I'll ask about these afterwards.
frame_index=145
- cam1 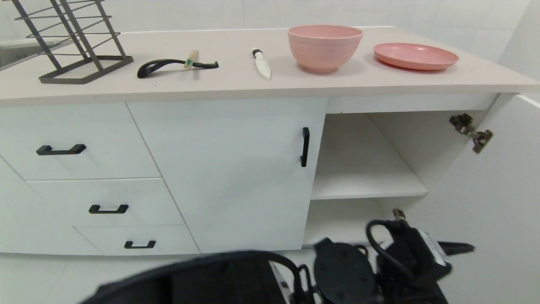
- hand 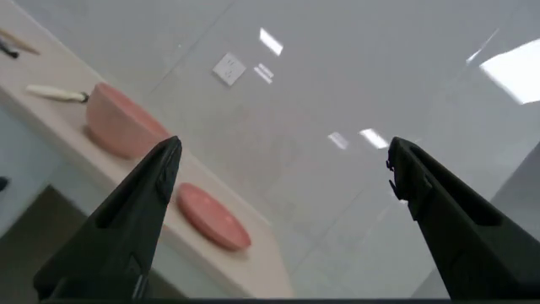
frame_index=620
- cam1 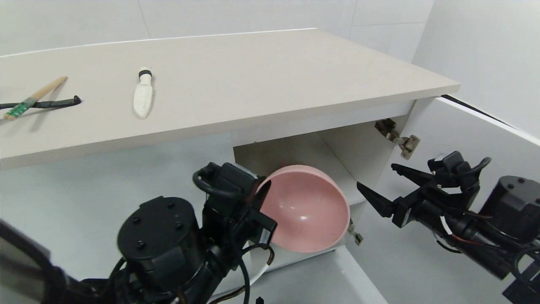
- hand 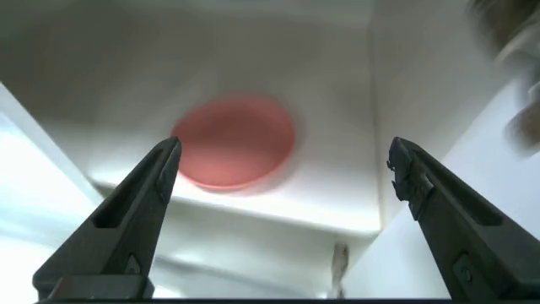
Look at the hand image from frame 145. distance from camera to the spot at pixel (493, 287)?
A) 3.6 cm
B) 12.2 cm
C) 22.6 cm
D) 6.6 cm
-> D)
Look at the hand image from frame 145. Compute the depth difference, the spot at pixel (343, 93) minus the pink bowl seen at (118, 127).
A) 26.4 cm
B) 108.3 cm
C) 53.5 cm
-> C)
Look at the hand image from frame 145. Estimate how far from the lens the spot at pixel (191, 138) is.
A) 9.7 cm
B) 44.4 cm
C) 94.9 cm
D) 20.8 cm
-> C)
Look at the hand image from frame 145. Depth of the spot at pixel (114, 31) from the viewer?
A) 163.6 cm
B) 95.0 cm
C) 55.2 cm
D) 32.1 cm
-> B)
